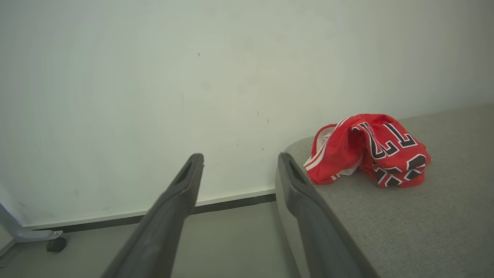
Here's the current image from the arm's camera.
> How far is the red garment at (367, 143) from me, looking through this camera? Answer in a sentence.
The red garment at (367, 143) is at a depth of 10.4 inches.
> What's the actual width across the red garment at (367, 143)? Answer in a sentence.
The real-world width of the red garment at (367, 143) is close to 4.1 inches.
